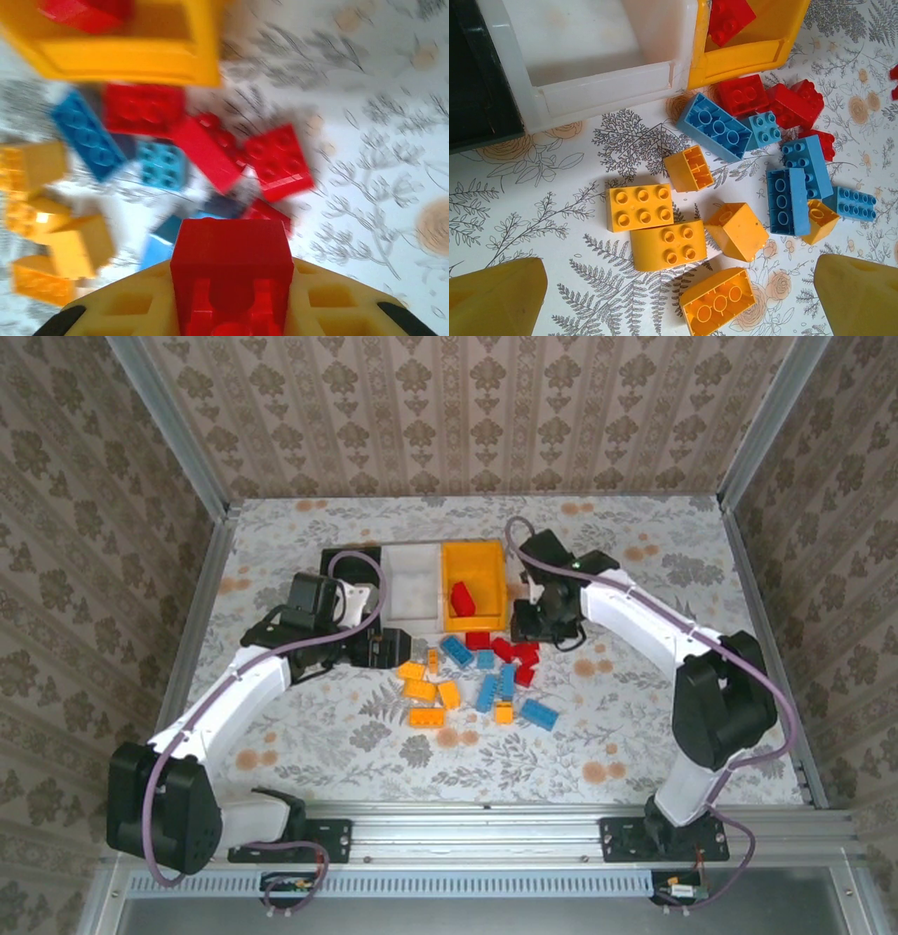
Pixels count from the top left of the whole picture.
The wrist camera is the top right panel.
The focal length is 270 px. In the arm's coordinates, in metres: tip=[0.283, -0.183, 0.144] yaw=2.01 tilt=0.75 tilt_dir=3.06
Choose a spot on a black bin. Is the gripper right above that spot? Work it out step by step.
Black bin: pixel (477, 92)
Going straight down, the gripper lands at: (608, 241)
Error right in the picture ≈ -0.081 m
Error up in the picture ≈ 0.082 m
Picture right, in the arm's axes = (cos(yaw), sin(yaw)) = (cos(2.01), sin(2.01)) = (-0.425, 0.905)
Picture up, in the arm's axes = (-sin(yaw), cos(yaw)) = (-0.905, -0.425)
Move = error right * picture right + error up * picture up = -0.081 * (-0.425, 0.905) + 0.082 * (-0.905, -0.425) = (-0.040, -0.108) m
New position = tip + move = (0.283, -0.183) + (-0.040, -0.108) = (0.243, -0.291) m
Length of the move = sqrt((-0.040)^2 + (-0.108)^2) = 0.115 m
Lined up (within 0.02 m)? 0.115 >= 0.02, so no
